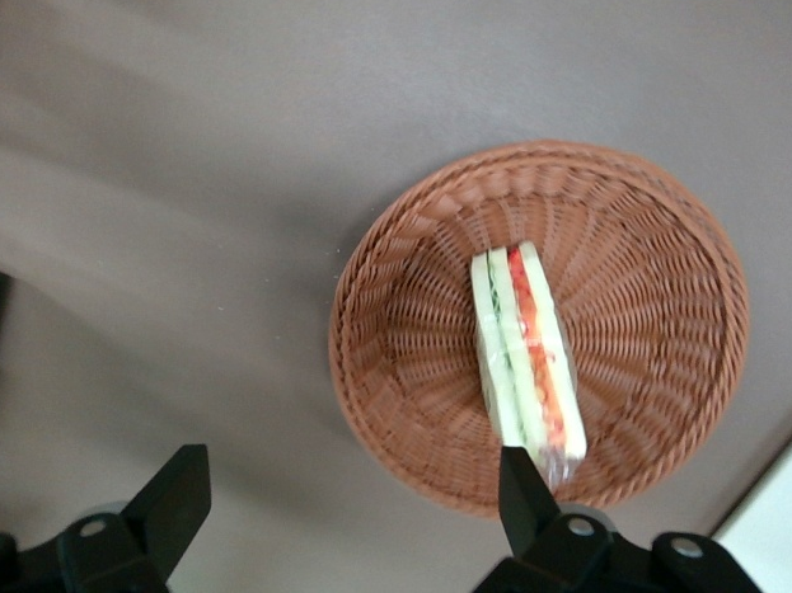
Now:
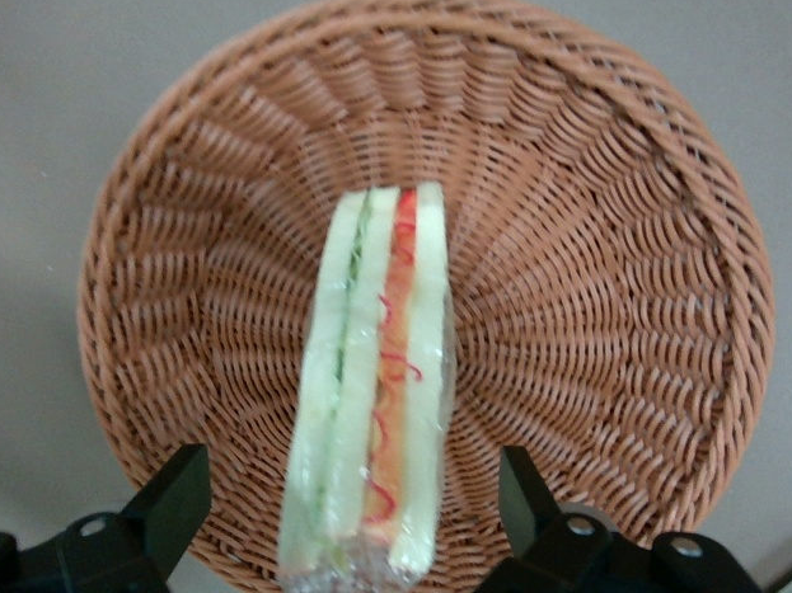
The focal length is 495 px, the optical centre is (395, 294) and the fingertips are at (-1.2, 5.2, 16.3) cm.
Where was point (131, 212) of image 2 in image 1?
[356, 298]
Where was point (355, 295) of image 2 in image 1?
[503, 320]
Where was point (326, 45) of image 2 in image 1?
[459, 186]
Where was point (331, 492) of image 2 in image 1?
[528, 425]
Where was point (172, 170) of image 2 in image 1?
[374, 269]
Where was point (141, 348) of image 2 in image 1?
[364, 375]
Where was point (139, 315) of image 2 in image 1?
[361, 356]
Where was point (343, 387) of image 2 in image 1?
[515, 373]
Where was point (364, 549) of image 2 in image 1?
[553, 450]
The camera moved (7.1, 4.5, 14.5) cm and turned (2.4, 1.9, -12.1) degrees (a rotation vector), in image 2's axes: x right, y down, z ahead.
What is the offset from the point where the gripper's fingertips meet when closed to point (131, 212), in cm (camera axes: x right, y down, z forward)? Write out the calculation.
Same point in image 1: (356, 298)
Lens distortion: small
Corrected for the turn = (356, 298) rotated by (-2.4, -1.9, 12.1) degrees = (337, 309)
Disparity in x = 337 − 131 = 206 px
Pixels from centre = 337 − 395 = -58 px
Depth = (focal length × move right − pixels from centre × move ahead) ÷ disparity = (495 × 7.1 − (-58) × 14.5) ÷ 206 = (3514.5 − (-841)) ÷ 206 = 4355.5 ÷ 206 = 21.1 cm
Right of the camera = (x − centre x) × depth ÷ focal length = (131 − 395) × 21.1 ÷ 495 = -11.3 cm
Down from the camera = (y − centre y) × depth ÷ focal length = (212 − 294) × 21.1 ÷ 495 = -3.5 cm
From the fingertips = (right, down, depth) − fingertips = (-11.3, -3.5, 21.1) − (-1.2, 5.2, 16.3) = (-10.1, -8.7, 4.8) cm
If I closed now, would that point be between the fingertips? no
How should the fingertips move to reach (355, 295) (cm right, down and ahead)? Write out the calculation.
Same point in image 1: (503, 320)
Lens distortion: small
Corrected for the turn = (503, 320) rotated by (-2.4, -1.9, 12.1) degrees = (476, 361)
Disparity in x = 476 − 355 = 121 px
Pixels from centre = 476 − 395 = 81 px
Depth = (focal length × move right − pixels from centre × move ahead) ÷ disparity = (495 × 7.1 − 81 × 14.5) ÷ 121 = (3514.5 − 1174.5) ÷ 121 = 2340 ÷ 121 = 19.3 cm
Right of the camera = (x − centre x) × depth ÷ focal length = (355 − 395) × 19.3 ÷ 495 = -1.6 cm
Down from the camera = (y − centre y) × depth ÷ focal length = (295 − 294) × 19.3 ÷ 495 = 0.0 cm
From the fingertips = (right, down, depth) − fingertips = (-1.6, 0.0, 19.3) − (-1.2, 5.2, 16.3) = (-0.4, -5.2, 3.0) cm
If I closed now, would that point be between the fingertips? no
